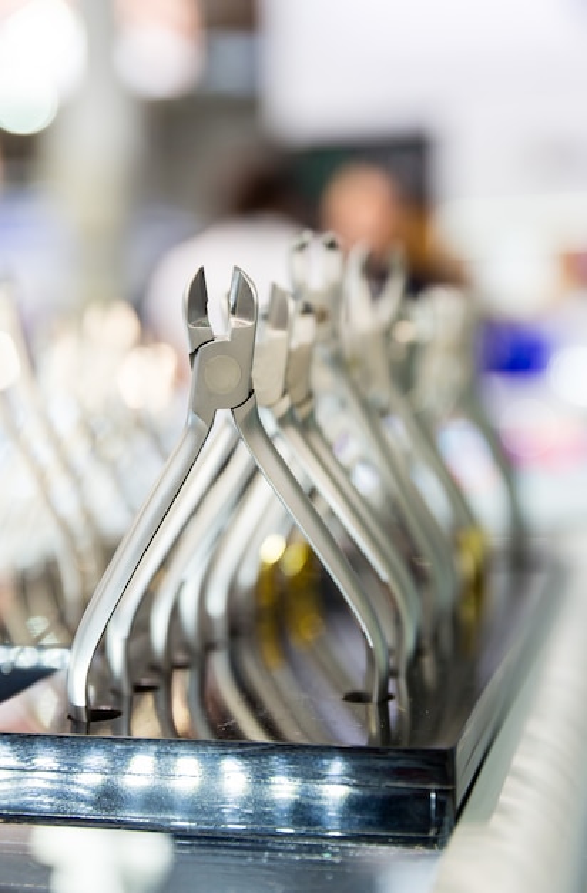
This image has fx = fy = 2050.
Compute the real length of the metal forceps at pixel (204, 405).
12.5 cm.

